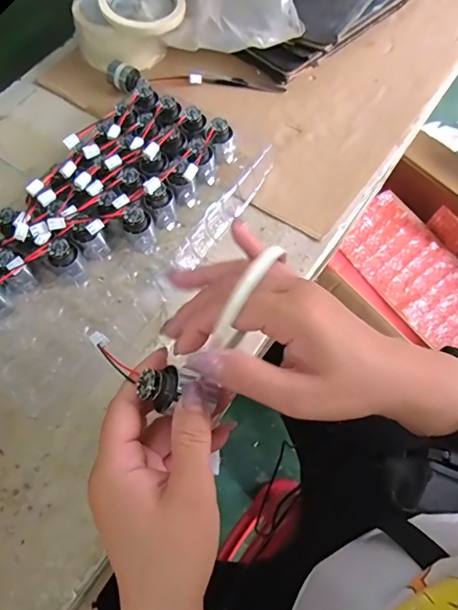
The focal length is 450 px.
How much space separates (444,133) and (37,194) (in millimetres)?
1348

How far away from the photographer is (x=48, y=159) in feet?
1.613

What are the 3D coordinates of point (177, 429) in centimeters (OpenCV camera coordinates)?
(-2.7, 6.5, 23.8)

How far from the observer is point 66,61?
0.556 m

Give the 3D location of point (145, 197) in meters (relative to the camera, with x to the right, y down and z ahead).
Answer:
(-0.078, -0.101, 0.416)

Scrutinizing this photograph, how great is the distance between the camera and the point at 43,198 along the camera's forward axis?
0.397m

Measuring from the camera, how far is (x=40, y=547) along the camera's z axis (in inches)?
12.81

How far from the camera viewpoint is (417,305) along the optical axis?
3.057 ft

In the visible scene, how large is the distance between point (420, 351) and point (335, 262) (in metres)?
0.679

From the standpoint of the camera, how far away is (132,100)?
1.543 ft

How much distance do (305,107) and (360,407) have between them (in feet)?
1.267

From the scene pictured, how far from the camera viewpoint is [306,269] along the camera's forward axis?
41.8 cm

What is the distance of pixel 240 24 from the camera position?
43.0cm

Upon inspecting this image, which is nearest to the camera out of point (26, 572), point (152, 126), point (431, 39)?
point (26, 572)

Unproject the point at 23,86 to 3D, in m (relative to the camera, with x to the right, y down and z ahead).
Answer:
(-0.254, -0.271, 0.545)

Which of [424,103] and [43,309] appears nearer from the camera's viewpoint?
[43,309]

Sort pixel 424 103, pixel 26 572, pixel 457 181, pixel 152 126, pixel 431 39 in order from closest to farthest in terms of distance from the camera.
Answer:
1. pixel 26 572
2. pixel 152 126
3. pixel 424 103
4. pixel 431 39
5. pixel 457 181

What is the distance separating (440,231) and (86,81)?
79.8cm

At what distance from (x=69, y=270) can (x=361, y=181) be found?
300 mm

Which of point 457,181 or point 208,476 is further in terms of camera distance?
point 457,181

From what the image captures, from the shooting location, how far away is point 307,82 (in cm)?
52.7

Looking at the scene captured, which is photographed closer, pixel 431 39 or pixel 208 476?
pixel 208 476

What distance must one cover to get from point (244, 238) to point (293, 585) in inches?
15.29
